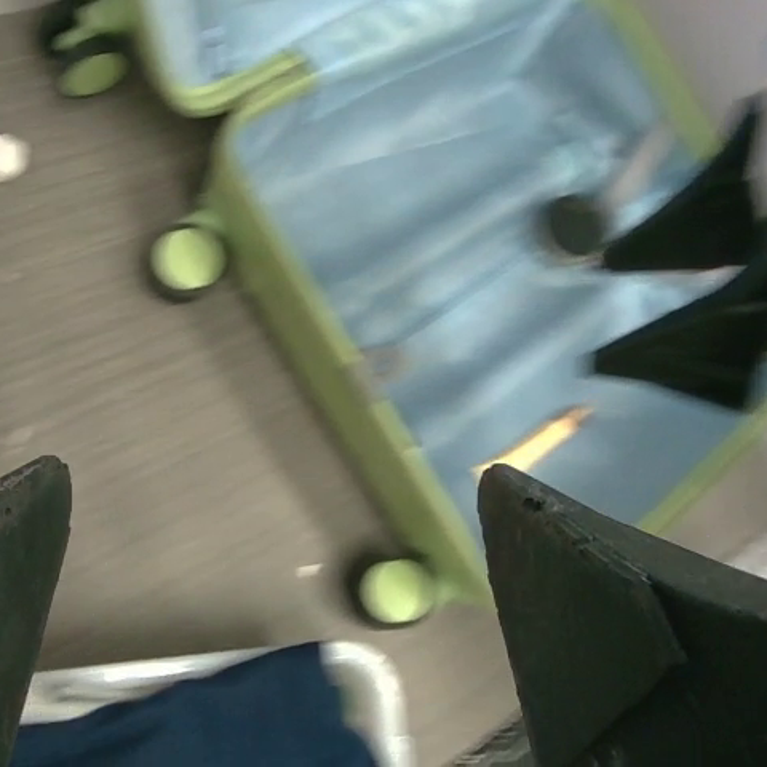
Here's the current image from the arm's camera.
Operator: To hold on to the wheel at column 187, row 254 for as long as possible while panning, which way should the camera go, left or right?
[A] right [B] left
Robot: [B]
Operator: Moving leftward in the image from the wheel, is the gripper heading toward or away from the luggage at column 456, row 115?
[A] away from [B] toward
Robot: [A]
